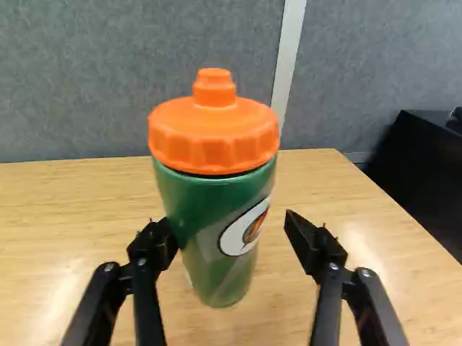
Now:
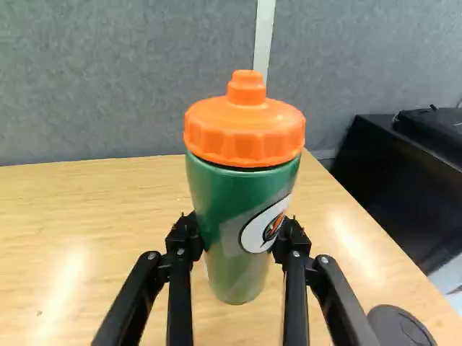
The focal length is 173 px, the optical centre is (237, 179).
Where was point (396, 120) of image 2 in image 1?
[452, 117]
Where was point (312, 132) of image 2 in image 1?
[345, 131]
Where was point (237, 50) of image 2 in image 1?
[259, 21]
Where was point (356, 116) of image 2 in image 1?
[401, 111]
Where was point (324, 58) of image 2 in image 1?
[369, 36]
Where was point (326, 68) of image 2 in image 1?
[370, 49]
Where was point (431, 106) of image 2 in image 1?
out of view
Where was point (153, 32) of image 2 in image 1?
out of view
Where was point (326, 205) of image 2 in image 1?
[382, 229]
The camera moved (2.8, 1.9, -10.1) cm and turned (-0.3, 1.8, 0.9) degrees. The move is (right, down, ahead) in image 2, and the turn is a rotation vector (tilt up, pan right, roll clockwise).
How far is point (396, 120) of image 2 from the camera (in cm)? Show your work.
In image 1: (452, 117)
Lens distortion: too large to triangulate
Depth by eye ≈ 52.0 cm
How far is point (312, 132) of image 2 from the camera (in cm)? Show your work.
In image 1: (345, 131)
Lens distortion: small
Corrected for the turn = (345, 131) rotated by (0.3, -1.8, -0.9) degrees = (337, 129)
Shift in x = 337 - 312 = 25 px
Pixels from centre = 337 - 237 = 100 px
Depth = (focal length · move right - pixels from centre · move ahead) / shift = (173 · 2.8 - 100 · (-10.1)) / 25 = (484.4 - (-1010)) / 25 = 1494.4 / 25 = 59.8 cm
